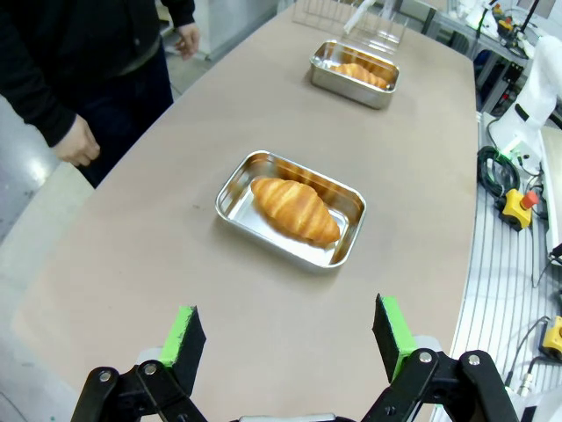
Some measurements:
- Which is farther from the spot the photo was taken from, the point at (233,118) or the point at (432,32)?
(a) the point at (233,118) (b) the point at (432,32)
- (b) the point at (432,32)
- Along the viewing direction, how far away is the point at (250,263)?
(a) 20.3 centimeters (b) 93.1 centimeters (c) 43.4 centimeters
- (c) 43.4 centimeters
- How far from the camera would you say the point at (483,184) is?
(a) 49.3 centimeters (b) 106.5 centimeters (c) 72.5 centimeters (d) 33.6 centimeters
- (c) 72.5 centimeters
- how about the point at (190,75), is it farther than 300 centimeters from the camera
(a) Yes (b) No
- (b) No
